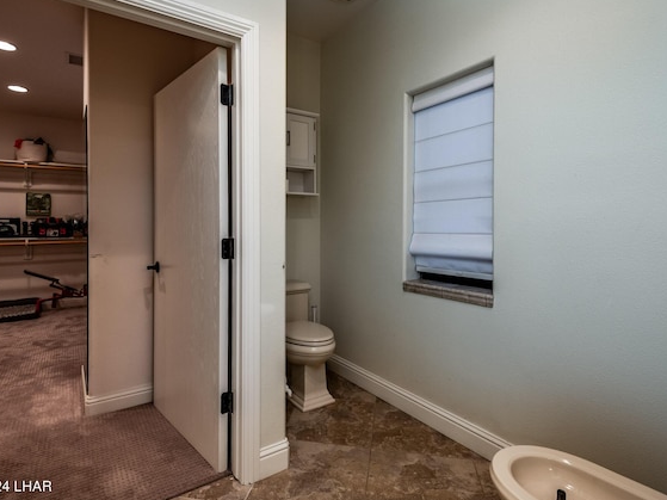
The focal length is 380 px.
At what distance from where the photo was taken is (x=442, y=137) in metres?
2.25

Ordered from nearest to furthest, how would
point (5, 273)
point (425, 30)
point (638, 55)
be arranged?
point (638, 55) → point (425, 30) → point (5, 273)

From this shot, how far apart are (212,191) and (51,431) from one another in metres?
1.71

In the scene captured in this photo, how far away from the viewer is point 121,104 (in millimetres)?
2491

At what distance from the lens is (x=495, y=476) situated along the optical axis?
1241 millimetres

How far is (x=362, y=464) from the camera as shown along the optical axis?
6.20 feet

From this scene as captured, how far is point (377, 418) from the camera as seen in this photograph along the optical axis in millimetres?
2365

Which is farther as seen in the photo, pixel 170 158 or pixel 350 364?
pixel 350 364

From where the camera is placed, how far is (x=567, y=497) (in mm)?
1287

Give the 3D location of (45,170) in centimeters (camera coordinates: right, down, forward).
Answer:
(-400, -111, 552)

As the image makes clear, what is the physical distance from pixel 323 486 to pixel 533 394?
104 cm

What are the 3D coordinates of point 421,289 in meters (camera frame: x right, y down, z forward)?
(0.54, 0.24, 2.31)

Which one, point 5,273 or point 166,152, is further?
point 5,273

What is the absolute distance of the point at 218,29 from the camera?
165cm

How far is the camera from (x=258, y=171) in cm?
177

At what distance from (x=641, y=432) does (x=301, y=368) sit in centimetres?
178

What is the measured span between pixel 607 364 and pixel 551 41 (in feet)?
4.52

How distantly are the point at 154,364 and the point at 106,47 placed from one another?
2.05 meters

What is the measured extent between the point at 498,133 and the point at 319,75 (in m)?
1.90

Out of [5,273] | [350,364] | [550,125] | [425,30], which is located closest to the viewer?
[550,125]

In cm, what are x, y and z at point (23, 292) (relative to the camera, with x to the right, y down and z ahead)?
(-429, 60, 548)

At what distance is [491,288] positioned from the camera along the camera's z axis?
209 cm

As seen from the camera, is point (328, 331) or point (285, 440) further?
point (328, 331)
